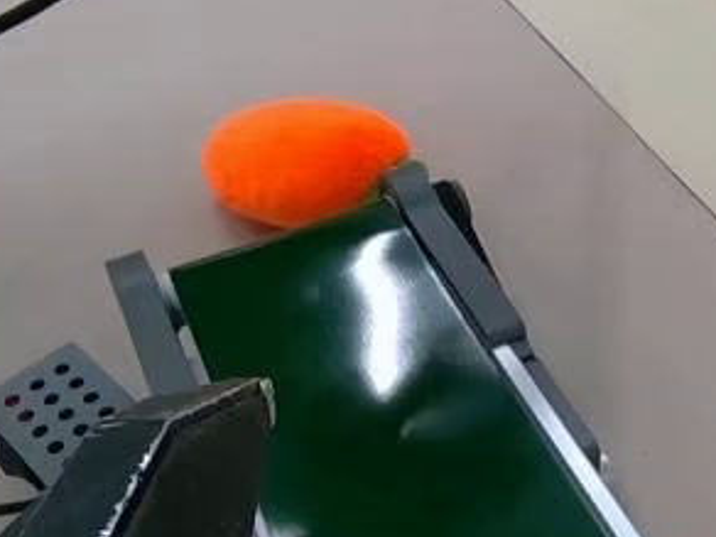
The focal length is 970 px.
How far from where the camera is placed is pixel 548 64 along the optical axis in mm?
491

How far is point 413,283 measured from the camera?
322 mm

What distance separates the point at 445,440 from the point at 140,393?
138 millimetres

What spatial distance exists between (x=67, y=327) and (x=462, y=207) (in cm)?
16.0

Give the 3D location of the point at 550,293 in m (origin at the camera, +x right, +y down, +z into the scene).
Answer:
(0.077, 0.010, 0.380)

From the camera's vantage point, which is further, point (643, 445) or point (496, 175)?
point (496, 175)

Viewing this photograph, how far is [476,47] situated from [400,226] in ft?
0.649

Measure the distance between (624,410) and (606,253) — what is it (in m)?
0.082

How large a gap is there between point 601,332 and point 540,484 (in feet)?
0.382

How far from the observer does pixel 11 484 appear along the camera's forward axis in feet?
1.116

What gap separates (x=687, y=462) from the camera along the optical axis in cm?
31.2

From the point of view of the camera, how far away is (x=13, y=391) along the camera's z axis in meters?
0.342

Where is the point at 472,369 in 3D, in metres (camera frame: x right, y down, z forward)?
(0.035, 0.031, 0.292)

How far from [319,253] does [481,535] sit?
0.406ft

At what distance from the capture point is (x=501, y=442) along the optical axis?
271mm

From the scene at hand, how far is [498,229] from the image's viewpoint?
1.343 feet

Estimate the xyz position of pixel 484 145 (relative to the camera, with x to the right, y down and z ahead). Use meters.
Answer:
(0.059, -0.056, 0.450)

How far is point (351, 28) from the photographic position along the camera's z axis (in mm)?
529

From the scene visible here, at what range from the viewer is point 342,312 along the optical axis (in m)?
0.315
